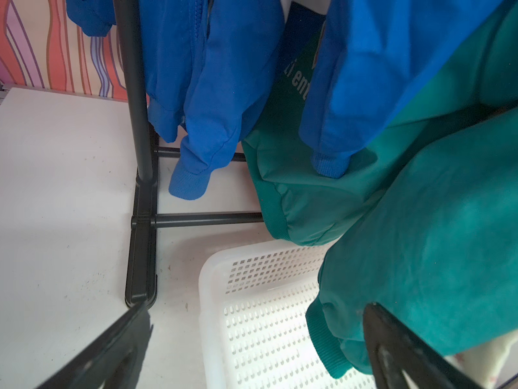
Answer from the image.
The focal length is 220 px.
**Question:** How far would my fingertips travel in a straight line to get to the white basket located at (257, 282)? (in millimetres) Format: JSON
**Answer:** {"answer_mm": 271}

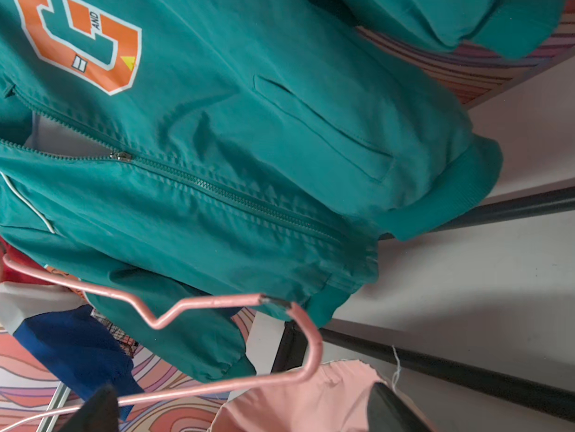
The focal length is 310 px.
**Question:** How far would my fingertips travel in a straight line to get to the teal zip jacket located at (288, 144)? (in millimetres) Format: JSON
**Answer:** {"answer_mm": 213}

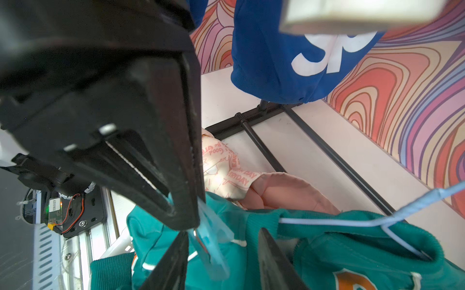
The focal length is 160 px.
**Question:** How far would my fingertips travel in a straight line to get to the blue fabric located at (265, 50)? (in millimetres) Format: JSON
**Answer:** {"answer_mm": 270}

